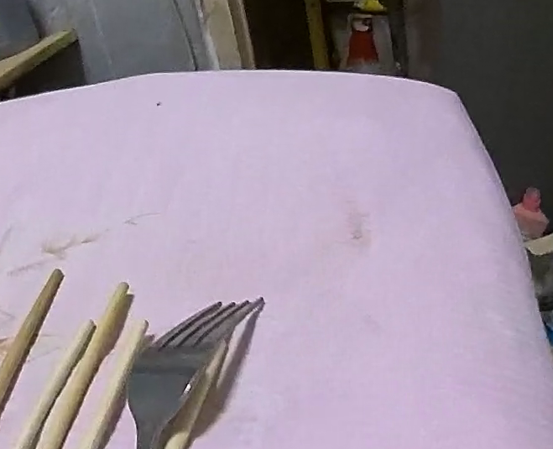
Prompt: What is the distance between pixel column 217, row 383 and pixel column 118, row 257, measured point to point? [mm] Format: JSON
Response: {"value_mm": 86}

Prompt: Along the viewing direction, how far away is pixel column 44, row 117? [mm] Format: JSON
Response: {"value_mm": 371}

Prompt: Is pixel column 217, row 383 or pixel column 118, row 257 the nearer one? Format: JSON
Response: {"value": "pixel column 217, row 383"}

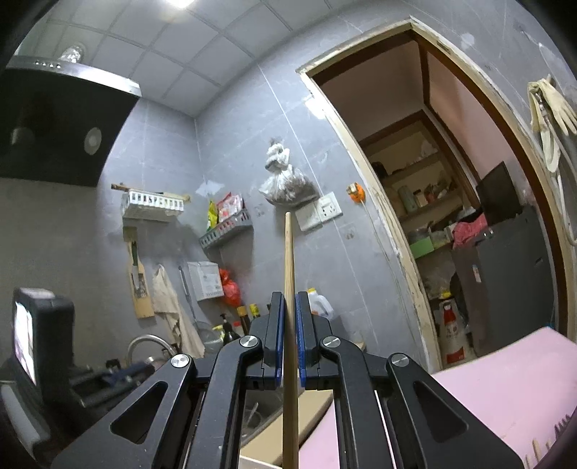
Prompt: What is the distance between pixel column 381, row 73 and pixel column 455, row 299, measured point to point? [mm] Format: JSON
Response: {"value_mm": 1952}

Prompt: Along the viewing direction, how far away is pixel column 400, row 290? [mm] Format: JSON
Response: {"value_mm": 652}

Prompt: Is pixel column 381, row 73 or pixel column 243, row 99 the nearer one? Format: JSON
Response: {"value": "pixel column 243, row 99"}

